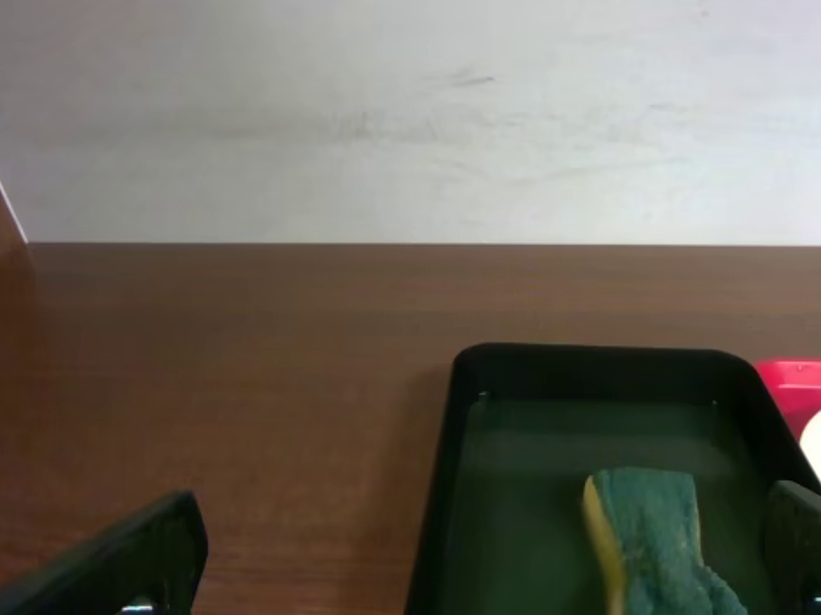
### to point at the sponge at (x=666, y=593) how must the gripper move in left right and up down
Move 74 mm right and 131 mm down.

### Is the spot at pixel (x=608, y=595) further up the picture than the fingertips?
No.

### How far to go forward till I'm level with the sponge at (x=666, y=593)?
87 mm from the fingertips.

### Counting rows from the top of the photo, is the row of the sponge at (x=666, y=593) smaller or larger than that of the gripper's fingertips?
The row number is larger for the sponge at (x=666, y=593).

